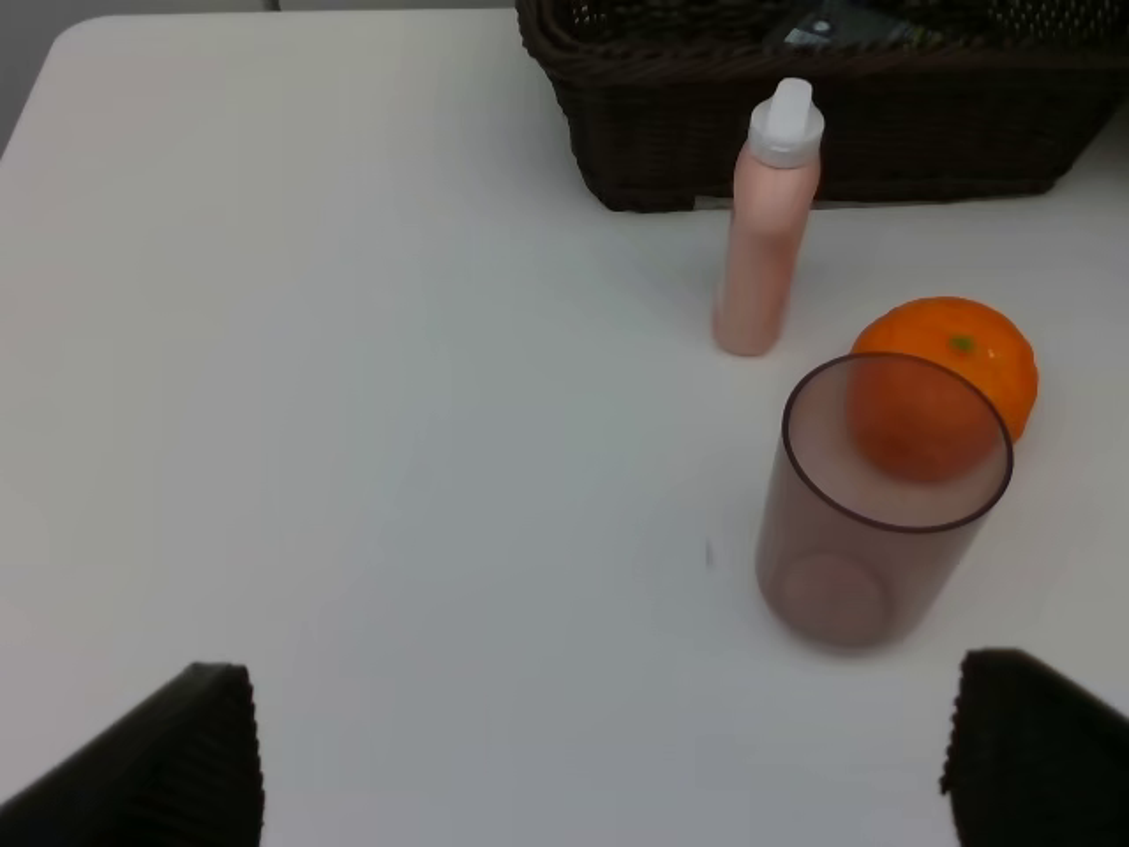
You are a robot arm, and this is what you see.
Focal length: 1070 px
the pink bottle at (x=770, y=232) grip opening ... 0.030 m.
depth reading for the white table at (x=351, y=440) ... 0.459 m.
